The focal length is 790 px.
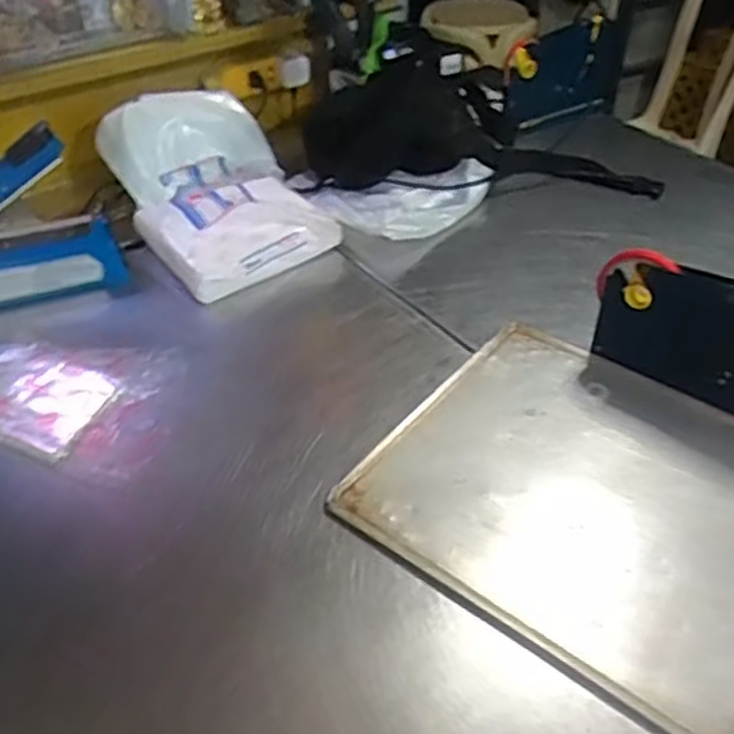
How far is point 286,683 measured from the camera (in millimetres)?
587

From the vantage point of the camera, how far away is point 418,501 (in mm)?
710

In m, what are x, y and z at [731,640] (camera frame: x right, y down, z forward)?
(0.283, 0.212, 0.610)

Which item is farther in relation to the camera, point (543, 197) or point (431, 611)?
point (543, 197)

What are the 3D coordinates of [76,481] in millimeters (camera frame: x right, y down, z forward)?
(-273, 107, 738)

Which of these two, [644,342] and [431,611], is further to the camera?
[644,342]

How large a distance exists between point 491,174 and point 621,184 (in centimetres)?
20.7

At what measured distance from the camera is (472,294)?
0.945 metres

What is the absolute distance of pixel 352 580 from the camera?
0.661m

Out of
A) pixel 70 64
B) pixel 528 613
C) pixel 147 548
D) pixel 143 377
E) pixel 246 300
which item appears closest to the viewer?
pixel 528 613

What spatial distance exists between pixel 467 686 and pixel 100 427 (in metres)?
0.426

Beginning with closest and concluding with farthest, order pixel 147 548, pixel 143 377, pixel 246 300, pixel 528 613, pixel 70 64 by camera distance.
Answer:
pixel 528 613
pixel 147 548
pixel 143 377
pixel 246 300
pixel 70 64

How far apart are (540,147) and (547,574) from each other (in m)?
0.765

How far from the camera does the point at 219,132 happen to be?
109.7 centimetres

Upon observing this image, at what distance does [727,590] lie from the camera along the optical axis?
64.3 cm

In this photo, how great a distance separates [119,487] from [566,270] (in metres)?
0.582

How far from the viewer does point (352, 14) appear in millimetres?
1211

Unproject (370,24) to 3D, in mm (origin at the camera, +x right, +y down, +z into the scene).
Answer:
(5, -531, 1220)

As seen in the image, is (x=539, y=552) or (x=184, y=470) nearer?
(x=539, y=552)

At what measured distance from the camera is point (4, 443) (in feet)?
2.523

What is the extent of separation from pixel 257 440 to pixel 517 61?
816 mm

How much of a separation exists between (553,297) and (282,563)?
18.65 inches

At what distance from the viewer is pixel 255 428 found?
30.45 inches
